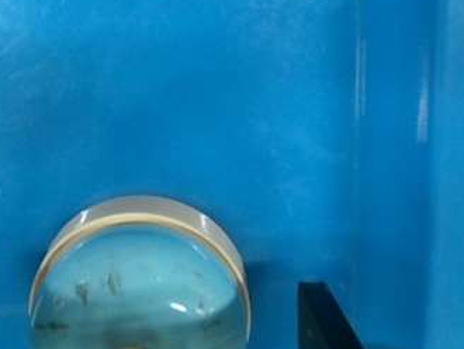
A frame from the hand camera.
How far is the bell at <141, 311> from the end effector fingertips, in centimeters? That's about 3 cm.
